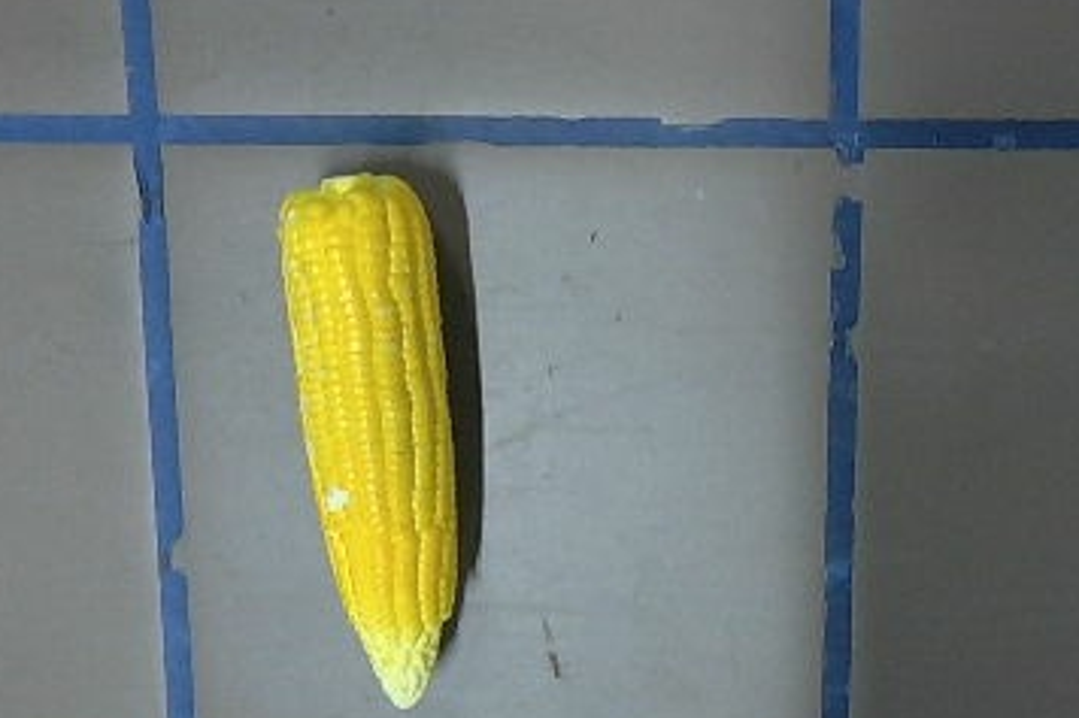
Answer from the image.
What's the camera depth reading for the corn @ [359, 259], in metres? A rough figure will do. Tell me briefly.
Maybe 0.45 meters.
Give me the width of the corn @ [359, 259], please. Answer in metres. A rough figure will do. Tell me briefly.
Probably around 0.05 meters.
Sanity check: how long is the corn @ [359, 259] really, in metres? A rough figure will do. Tell me briefly.
It comes to about 0.18 meters.
